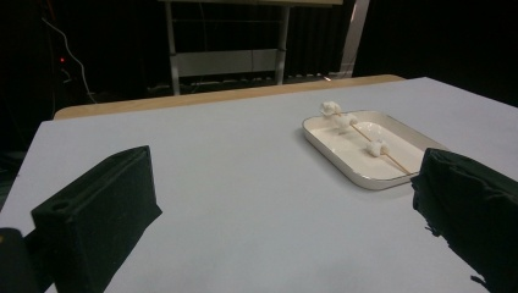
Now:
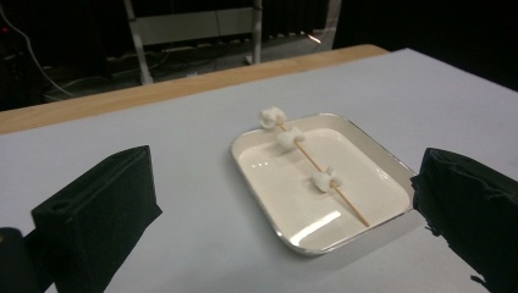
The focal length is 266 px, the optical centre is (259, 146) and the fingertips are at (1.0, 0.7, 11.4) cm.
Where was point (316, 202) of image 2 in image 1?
[372, 162]
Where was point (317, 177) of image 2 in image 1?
[370, 144]
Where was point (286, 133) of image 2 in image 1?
[344, 117]
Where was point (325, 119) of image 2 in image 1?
[367, 115]
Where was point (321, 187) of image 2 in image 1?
[375, 151]
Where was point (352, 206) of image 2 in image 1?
[400, 165]
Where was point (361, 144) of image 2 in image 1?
[399, 131]
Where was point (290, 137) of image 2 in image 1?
[347, 119]
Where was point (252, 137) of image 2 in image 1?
[316, 120]
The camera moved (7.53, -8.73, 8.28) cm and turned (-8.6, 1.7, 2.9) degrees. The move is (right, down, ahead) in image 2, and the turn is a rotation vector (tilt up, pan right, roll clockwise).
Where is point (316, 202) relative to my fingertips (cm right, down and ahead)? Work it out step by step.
Match in image 1: (372, 162)
Lens distortion: small
Without the rotation = (372, 162) rotated by (8.6, -1.7, -2.9) degrees = (363, 117)
Disparity in y = 117 - 202 = -85 px
Pixels from centre = 117 - 146 = -29 px
Depth = (focal length · move down - pixels from centre · move ahead) / disparity = (266 · (-8.73) - (-29) · 8.28) / (-85) = (-2322.18 - (-240.12)) / (-85) = -2082.06 / (-85) = 24.5 cm
Right of the camera = (x - centre x) · depth / focal length = (316 - 259) · 24.5 / 266 = 5.2 cm
Down from the camera = (y - centre y) · depth / focal length = (202 - 146) · 24.5 / 266 = 5.2 cm
From the fingertips = (right, down, depth) - fingertips = (5.2, 5.2, 24.5) - (1.0, 0.7, 11.4) = (4.2, 4.5, 13.1) cm
Between the fingers? no
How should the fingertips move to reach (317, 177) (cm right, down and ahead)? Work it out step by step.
Match in image 1: (370, 144)
Lens distortion: small
Without the rotation = (370, 144) rotated by (8.6, -1.7, -2.9) degrees = (361, 99)
Disparity in y = 99 - 177 = -78 px
Pixels from centre = 99 - 146 = -47 px
Depth = (focal length · move down - pixels from centre · move ahead) / disparity = (266 · (-8.73) - (-47) · 8.28) / (-78) = (-2322.18 - (-389.16)) / (-78) = -1933.02 / (-78) = 24.8 cm
Right of the camera = (x - centre x) · depth / focal length = (317 - 259) · 24.8 / 266 = 5.4 cm
Down from the camera = (y - centre y) · depth / focal length = (177 - 146) · 24.8 / 266 = 2.9 cm
From the fingertips = (right, down, depth) - fingertips = (5.4, 2.9, 24.8) - (1.0, 0.7, 11.4) = (4.4, 2.2, 13.4) cm
Between the fingers? no
